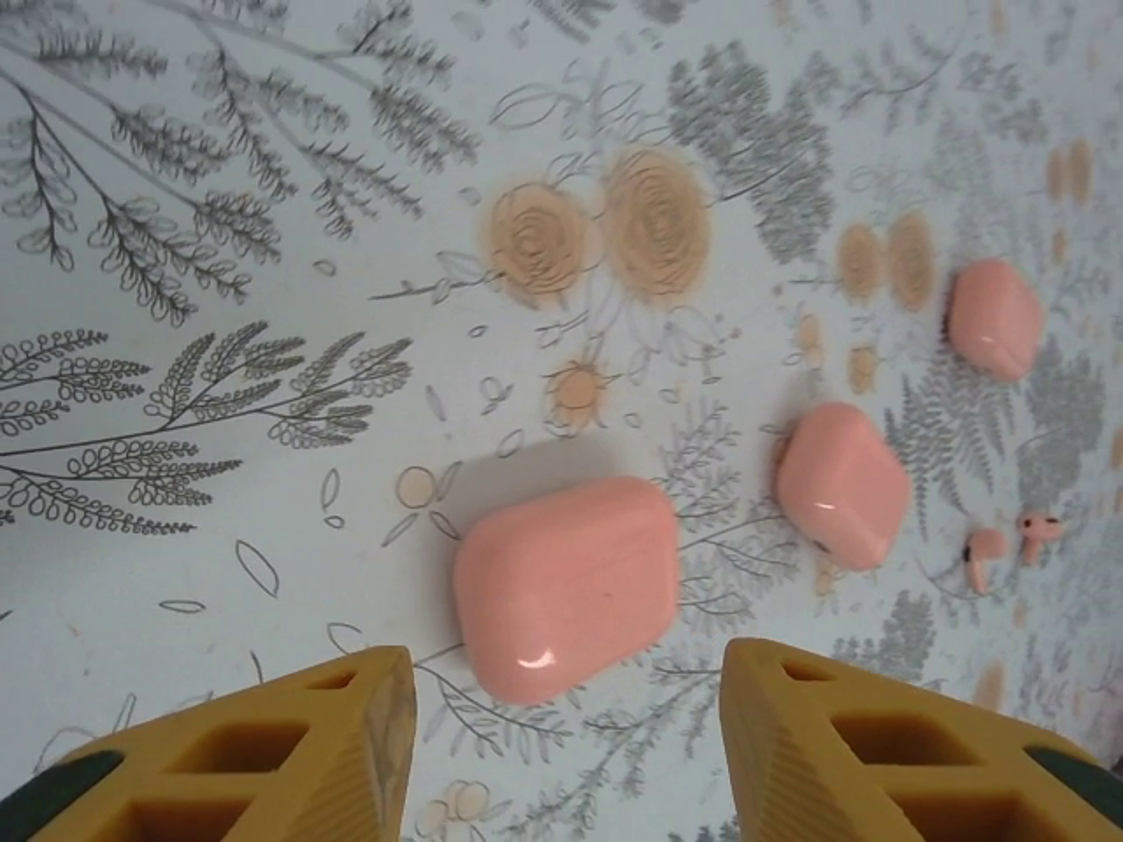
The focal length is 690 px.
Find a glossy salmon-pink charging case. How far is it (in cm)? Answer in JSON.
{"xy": [567, 574], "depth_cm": 15.1}
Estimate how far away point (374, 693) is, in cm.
7.7
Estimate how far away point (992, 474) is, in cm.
34.3
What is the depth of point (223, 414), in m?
0.125
